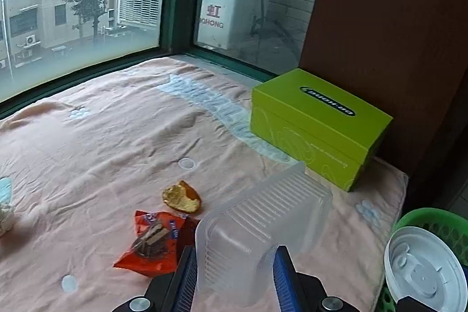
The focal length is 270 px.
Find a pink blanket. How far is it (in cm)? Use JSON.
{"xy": [91, 149], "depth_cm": 39.2}
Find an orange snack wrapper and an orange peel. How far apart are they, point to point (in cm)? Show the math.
Orange snack wrapper: at (156, 249), depth ≈ 25.4 cm
Orange peel: at (183, 196), depth ≈ 32.4 cm
Gap across the image ≈ 5.1 cm
Depth gap = 32.4 - 25.4 = 7.0 cm
Total distance = √(gap across the image² + depth gap²) = √(5.1² + 7.0²) = 8.7 cm
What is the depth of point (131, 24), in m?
0.643
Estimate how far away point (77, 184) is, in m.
0.334
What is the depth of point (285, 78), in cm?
45.4
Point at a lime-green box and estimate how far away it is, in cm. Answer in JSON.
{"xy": [317, 125], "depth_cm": 37.1}
